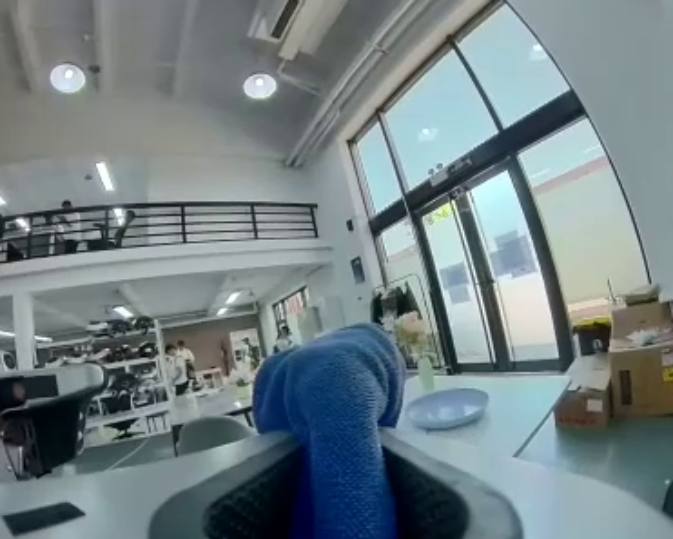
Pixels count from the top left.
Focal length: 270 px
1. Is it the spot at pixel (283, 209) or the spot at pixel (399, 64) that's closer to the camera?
the spot at pixel (399, 64)
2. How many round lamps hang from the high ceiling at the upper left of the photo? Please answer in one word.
Two
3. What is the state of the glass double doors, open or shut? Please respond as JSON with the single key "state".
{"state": "shut"}
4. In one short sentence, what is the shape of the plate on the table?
The plate is round.
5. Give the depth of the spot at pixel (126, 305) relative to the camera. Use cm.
approx. 524 cm
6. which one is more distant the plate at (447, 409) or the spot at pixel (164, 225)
the spot at pixel (164, 225)
